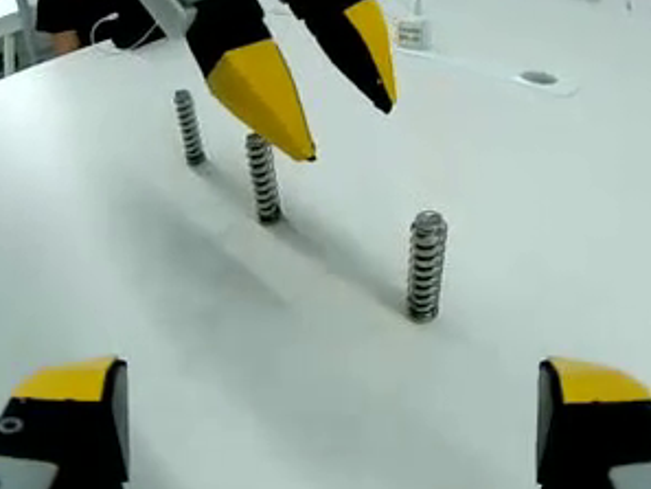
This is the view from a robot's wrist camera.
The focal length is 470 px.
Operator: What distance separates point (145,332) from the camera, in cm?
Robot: Looks like 22.0 cm.
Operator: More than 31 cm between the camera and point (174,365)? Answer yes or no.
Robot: No
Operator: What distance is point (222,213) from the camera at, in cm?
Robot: About 29.5 cm.
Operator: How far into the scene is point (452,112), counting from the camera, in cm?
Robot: I'd say 38.5 cm.
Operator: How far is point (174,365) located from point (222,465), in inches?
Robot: About 2.3 in apart.
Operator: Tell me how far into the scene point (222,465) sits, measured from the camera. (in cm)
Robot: It's 16.6 cm away.
